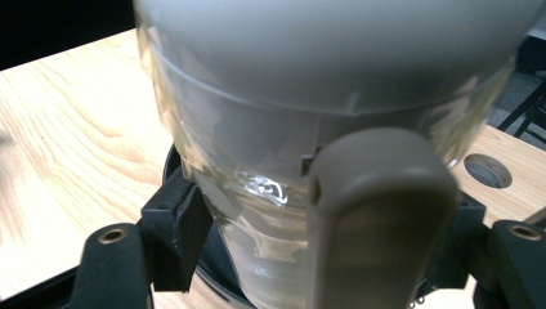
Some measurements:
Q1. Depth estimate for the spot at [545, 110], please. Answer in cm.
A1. 81.1 cm.

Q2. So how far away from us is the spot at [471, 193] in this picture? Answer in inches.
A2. 11.5 in.

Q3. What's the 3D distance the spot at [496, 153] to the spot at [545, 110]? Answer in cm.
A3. 72.1 cm.

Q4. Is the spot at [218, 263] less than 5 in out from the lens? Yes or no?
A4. No.

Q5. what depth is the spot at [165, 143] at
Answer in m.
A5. 0.311 m.

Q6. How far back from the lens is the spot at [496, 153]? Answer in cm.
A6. 33.4 cm.

